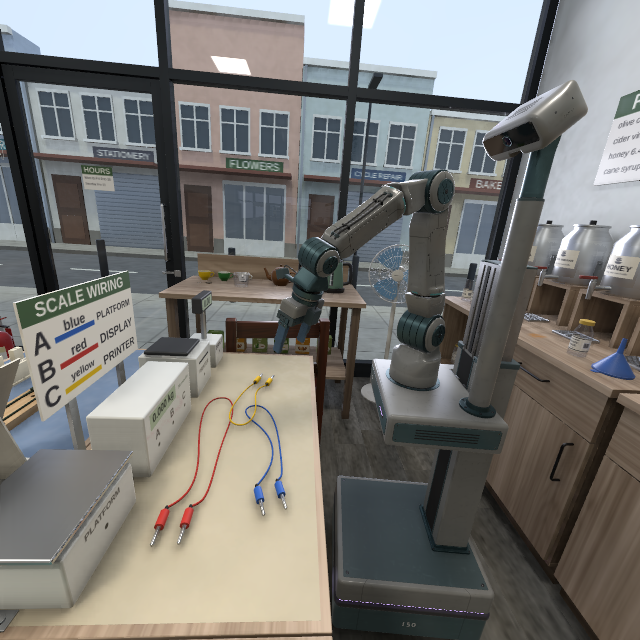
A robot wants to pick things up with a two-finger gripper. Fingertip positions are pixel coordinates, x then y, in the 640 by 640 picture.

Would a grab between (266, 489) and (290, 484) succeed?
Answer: Yes

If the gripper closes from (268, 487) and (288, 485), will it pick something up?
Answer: Yes

